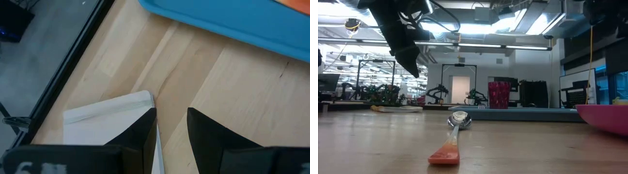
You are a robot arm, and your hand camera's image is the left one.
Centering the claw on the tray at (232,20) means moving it 9.7 centimetres right and 7.2 centimetres up.
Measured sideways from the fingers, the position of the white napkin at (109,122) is 8.7 centimetres left.
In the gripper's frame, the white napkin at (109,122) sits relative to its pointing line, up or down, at 8.3 centimetres down.
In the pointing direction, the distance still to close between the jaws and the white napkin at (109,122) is 12.2 centimetres.
